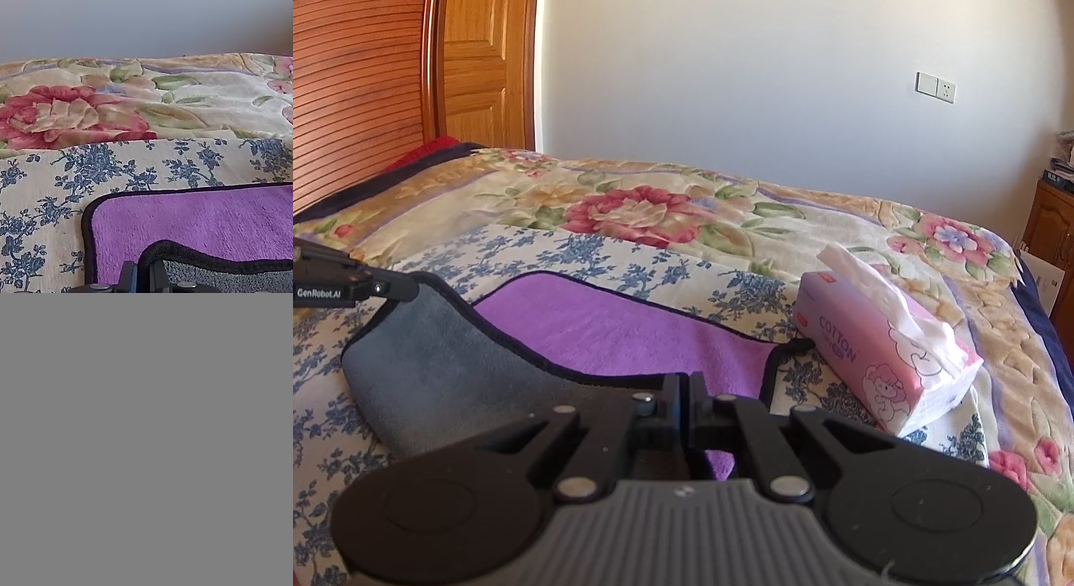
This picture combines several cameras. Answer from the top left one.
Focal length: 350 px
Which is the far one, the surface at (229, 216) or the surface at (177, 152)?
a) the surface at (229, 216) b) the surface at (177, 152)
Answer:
b
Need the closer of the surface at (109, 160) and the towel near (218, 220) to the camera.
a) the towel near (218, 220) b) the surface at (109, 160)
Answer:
a
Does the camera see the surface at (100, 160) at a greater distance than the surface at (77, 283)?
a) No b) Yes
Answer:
b
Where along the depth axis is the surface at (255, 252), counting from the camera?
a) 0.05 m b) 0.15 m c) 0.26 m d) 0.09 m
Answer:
c
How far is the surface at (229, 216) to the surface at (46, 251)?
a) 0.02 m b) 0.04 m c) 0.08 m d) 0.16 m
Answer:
d
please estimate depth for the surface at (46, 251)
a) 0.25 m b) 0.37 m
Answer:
a
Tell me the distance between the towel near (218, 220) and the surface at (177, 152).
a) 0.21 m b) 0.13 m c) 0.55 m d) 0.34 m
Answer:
b
